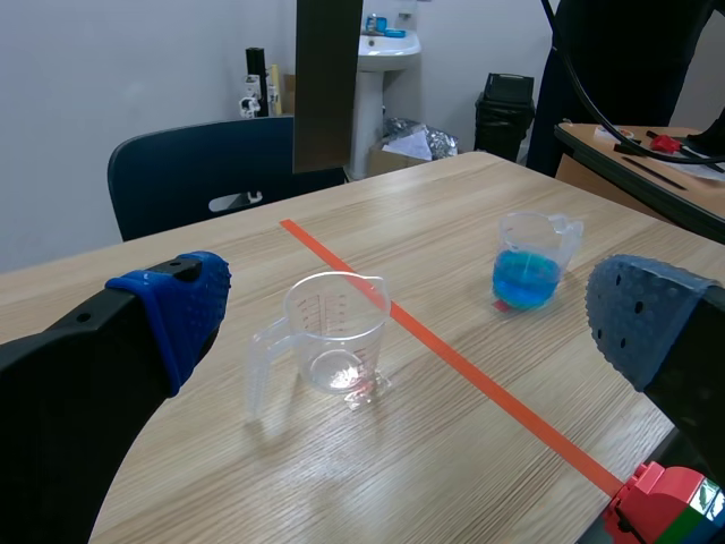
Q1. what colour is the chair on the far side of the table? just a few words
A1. dark navy or black

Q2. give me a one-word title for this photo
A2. pouring

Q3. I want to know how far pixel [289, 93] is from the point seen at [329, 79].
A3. 2572 mm.

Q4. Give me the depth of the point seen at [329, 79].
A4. 287 mm.

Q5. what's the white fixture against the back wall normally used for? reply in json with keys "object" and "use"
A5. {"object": "sink", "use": "washing hands"}

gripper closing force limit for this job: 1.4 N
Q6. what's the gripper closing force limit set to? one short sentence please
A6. the gripper closing force limit is 1.4 N.

